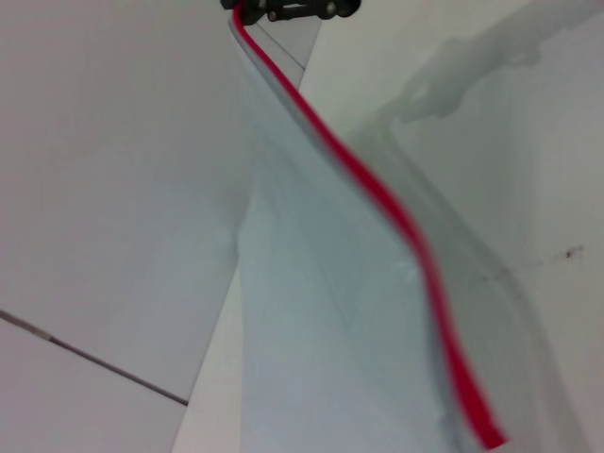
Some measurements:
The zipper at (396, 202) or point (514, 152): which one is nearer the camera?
point (514, 152)
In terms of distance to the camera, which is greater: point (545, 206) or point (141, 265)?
point (141, 265)
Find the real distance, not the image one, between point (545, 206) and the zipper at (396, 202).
~4.3 in
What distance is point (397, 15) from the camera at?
~21.3 in
